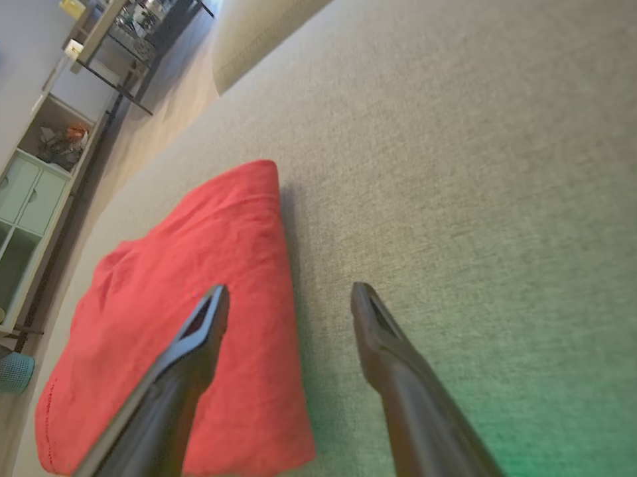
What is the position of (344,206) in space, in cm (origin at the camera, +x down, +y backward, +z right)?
(-1.4, -15.1, 1.1)

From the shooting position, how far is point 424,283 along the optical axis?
115mm

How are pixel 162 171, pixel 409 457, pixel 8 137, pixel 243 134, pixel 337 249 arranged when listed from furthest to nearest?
pixel 8 137, pixel 162 171, pixel 243 134, pixel 337 249, pixel 409 457

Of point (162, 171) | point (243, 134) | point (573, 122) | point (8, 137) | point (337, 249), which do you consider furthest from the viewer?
point (8, 137)

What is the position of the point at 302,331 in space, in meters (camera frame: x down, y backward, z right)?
(0.040, -0.137, -0.007)

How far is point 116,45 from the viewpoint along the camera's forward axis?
2324 mm

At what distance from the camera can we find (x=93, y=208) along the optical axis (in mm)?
1940

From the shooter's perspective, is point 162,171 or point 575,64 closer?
point 575,64

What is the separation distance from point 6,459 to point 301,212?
2.077 meters

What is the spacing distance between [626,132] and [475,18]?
0.085 m

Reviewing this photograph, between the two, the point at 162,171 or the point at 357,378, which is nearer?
the point at 357,378

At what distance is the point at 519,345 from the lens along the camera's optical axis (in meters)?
0.094

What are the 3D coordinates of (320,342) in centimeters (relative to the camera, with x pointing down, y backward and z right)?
(4.2, -13.0, 0.1)

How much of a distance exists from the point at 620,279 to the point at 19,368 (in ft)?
7.132

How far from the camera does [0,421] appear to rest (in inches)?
58.07

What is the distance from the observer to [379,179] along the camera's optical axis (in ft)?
0.476

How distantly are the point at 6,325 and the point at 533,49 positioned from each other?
2.271 m

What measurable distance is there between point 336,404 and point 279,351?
2.8cm

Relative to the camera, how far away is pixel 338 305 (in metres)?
0.132

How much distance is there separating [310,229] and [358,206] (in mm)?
26

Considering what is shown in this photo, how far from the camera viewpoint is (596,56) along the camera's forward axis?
0.113 metres

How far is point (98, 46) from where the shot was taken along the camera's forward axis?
170.7 cm

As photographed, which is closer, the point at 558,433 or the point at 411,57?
the point at 558,433
